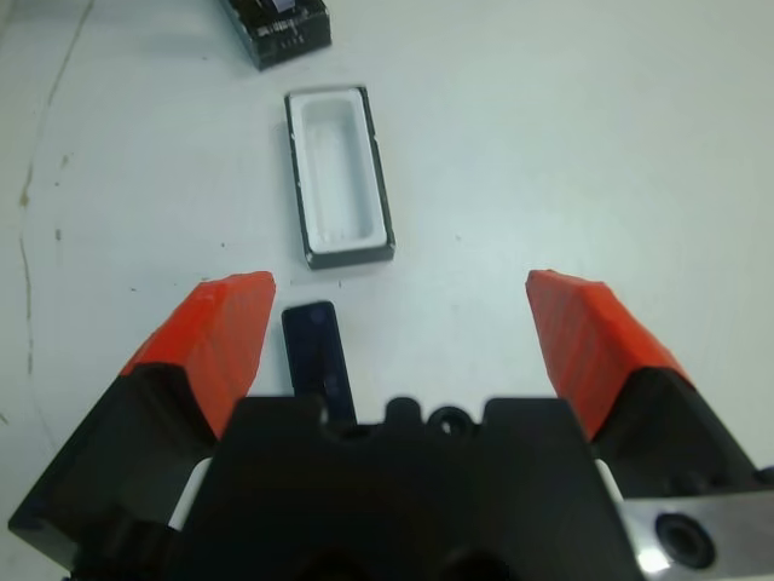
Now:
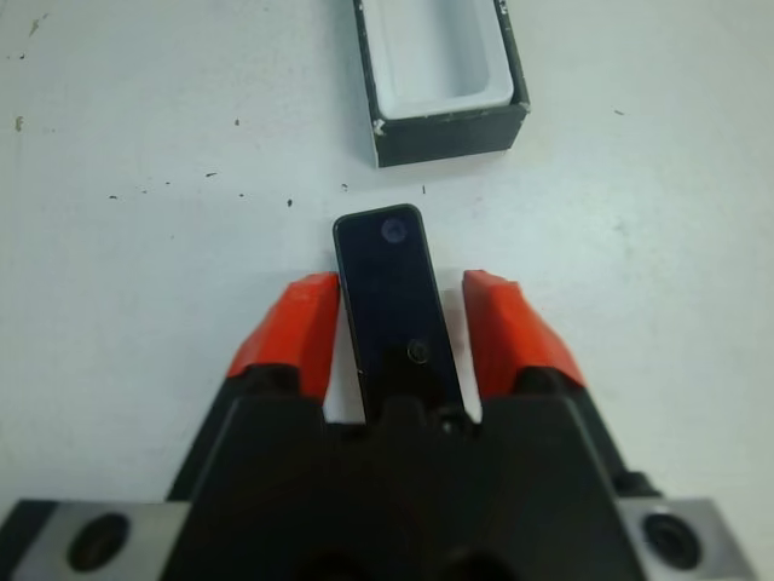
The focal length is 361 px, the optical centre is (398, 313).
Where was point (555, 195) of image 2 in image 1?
[418, 288]
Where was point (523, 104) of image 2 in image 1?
[391, 245]
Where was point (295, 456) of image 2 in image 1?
on the gripper
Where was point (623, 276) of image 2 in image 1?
[455, 336]
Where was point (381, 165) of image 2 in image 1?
[312, 270]
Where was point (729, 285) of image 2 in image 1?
[516, 340]
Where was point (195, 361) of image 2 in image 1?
hidden
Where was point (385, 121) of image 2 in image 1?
[312, 255]
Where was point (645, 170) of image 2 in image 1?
[470, 273]
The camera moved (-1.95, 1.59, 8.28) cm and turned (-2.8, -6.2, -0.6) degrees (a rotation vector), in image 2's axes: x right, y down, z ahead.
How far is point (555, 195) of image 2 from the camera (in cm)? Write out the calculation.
Same point in image 1: (418, 288)
Lens distortion: small
With the camera's turn undone = (418, 288) rotated by (2.8, 6.2, 0.6) degrees = (458, 270)
Parallax in x = 458 − 555 = -97 px
Pixels from centre = 458 − 398 = 60 px
Depth = (focal length × move right − pixels from centre × move ahead) / parallax = (361 × (-1.95) − 60 × 8.28) / (-97) = (-703.95 − 496.8) / (-97) = -1200.75 / (-97) = 12.4 cm
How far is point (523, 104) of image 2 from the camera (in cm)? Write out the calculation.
Same point in image 1: (391, 245)
Lens distortion: small
With the camera's turn undone = (391, 245) rotated by (2.8, 6.2, 0.6) degrees = (431, 226)
Parallax in y = 226 − 104 = 122 px
Pixels from centre = 226 − 313 = -87 px
Depth = (focal length × move down − pixels from centre × move ahead) / parallax = (361 × 1.59 − (-87) × 8.28) / 122 = (573.99 − (-720.36)) / 122 = 1294.35 / 122 = 10.6 cm
